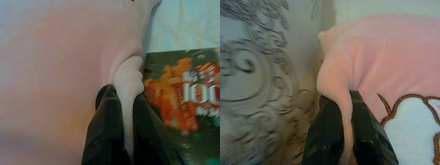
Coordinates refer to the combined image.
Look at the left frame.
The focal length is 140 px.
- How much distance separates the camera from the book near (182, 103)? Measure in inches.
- 6.3 in
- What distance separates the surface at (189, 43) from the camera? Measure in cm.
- 20.4 cm
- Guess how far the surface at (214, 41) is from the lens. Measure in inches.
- 7.6 in
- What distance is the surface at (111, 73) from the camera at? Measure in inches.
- 4.5 in
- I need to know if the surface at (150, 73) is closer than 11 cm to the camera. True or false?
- False
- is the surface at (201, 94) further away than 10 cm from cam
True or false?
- True
